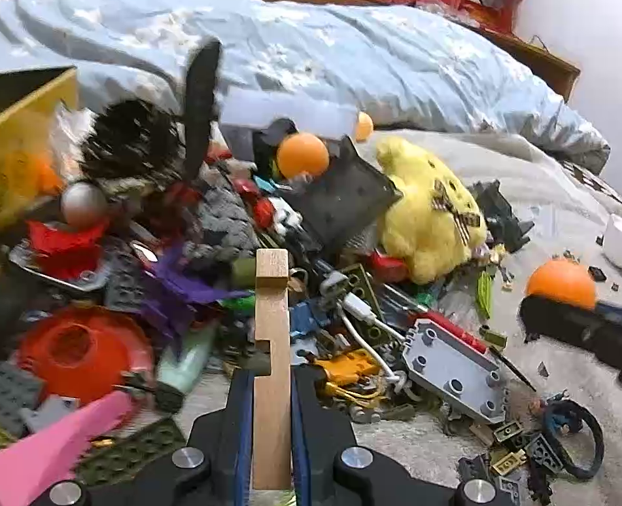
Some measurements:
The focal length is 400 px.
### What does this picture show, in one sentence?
A gripper holds a piece of wood in front of a messy pile of toys and plastic parts.

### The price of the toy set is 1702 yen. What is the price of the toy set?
The toy set's price is 1702 yen.

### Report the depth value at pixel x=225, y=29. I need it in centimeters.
57.8

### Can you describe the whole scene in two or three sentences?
A large jumble of toys, building bricks and plastic pieces is spread over a pale cloth surface. Dark gripper jaws reach in from the bottom, holding a light wooden piece upright. Behind the pile lies a pale blue bedcover with a floral pattern.

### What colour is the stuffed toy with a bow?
The stuffed toy is yellow.

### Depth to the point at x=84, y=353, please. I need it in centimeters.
15.5

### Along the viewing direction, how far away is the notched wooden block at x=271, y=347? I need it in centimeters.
11.9

